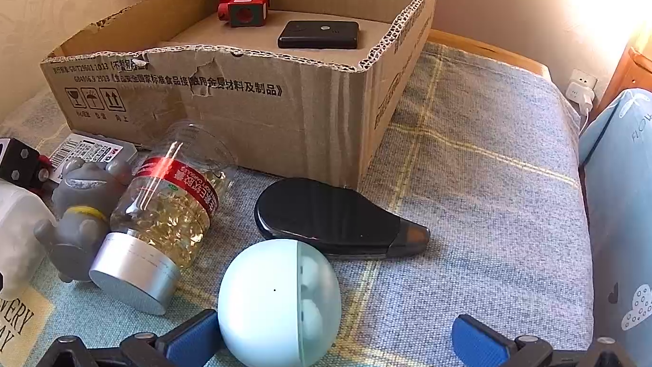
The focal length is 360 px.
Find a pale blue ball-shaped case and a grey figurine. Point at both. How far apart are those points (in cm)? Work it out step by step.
Pale blue ball-shaped case: pixel (279, 306), depth ≈ 11.6 cm
Grey figurine: pixel (89, 191), depth ≈ 14.6 cm
Difference in the image plane ≈ 11.5 cm
Depth difference = 14.6 - 11.6 = 3.0 cm
Total distance = √(difference in the image plane² + depth difference²) = √(11.5² + 3.0²) = 11.9 cm
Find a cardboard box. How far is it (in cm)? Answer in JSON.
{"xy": [311, 113], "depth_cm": 15.0}
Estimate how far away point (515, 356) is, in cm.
7.6
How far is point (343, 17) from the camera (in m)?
0.328
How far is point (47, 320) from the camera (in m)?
0.143
